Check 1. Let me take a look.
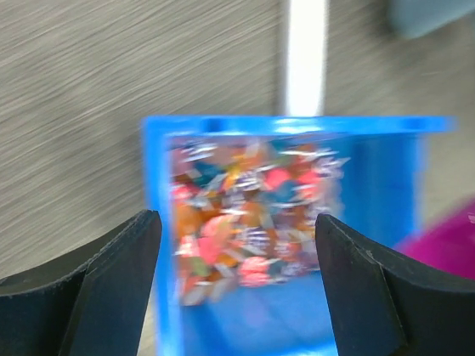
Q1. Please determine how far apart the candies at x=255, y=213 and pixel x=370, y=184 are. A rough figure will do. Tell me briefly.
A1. Best guess: 13 cm.

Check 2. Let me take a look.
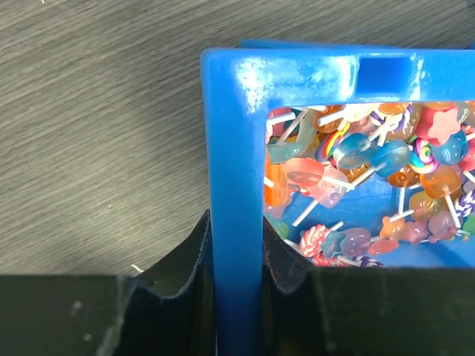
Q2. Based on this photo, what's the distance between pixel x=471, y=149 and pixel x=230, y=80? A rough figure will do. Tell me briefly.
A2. Straight line: 19 cm.

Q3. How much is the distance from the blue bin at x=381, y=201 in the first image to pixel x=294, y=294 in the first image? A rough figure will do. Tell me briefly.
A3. Around 12 cm, point to point.

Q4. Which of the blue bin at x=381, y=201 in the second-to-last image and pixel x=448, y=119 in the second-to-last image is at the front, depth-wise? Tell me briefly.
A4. The blue bin at x=381, y=201 in the second-to-last image is closer to the camera.

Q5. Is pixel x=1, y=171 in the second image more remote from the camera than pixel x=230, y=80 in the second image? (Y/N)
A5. Y.

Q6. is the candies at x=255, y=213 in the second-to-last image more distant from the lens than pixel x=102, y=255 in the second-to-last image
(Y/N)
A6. Y.

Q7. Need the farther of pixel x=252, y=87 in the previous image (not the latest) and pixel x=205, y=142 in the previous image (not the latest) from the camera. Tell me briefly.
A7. Pixel x=252, y=87 in the previous image (not the latest) is further away.

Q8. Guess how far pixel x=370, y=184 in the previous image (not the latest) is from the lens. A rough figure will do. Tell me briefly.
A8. About 33 cm from the camera.

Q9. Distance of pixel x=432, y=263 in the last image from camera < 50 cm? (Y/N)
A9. Y.

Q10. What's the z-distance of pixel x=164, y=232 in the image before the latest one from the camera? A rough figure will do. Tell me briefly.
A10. It's 17 cm away.

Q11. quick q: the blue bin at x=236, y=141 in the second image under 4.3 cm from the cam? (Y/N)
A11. N.

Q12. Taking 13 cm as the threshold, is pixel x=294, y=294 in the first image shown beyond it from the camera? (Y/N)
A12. Y.

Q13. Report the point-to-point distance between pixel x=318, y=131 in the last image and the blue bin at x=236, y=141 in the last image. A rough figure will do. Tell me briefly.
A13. approx 11 cm

